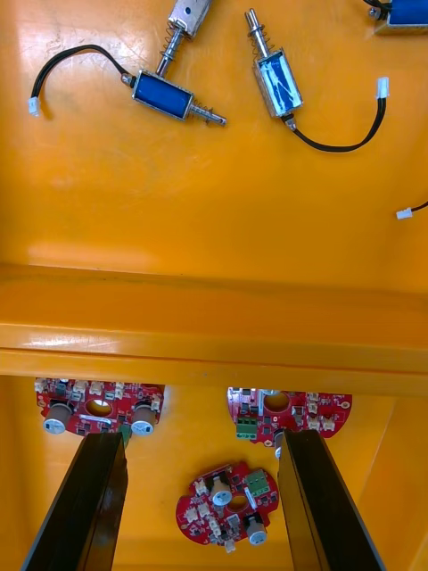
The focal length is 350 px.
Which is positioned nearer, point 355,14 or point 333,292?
point 355,14

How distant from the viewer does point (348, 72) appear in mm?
191

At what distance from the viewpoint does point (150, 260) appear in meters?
0.228

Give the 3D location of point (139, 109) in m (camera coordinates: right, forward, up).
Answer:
(-0.037, 0.195, 0.094)

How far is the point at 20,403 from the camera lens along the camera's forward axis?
0.267m

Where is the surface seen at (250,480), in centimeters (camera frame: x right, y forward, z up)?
(3.7, 29.1, -17.0)

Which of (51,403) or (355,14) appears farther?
(51,403)

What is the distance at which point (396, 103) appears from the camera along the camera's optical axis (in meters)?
0.198

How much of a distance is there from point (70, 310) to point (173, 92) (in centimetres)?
12.6

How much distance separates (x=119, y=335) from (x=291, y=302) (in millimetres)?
106

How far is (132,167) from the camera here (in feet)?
0.676

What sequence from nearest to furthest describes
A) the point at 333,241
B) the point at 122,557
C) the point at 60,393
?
1. the point at 333,241
2. the point at 60,393
3. the point at 122,557

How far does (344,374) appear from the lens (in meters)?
0.187

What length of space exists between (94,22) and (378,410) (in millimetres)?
323

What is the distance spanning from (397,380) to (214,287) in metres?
0.116

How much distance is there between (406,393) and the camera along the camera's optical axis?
193 mm

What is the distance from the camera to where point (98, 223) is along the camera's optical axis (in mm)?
218

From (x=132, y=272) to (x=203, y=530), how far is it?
0.785 ft

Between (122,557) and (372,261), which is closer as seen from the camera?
(372,261)

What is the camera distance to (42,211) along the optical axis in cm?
21.4

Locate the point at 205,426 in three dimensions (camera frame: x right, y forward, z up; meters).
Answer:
(0.000, 0.279, -0.120)

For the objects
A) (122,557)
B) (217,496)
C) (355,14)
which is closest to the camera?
(355,14)

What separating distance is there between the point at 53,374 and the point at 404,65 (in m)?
0.252
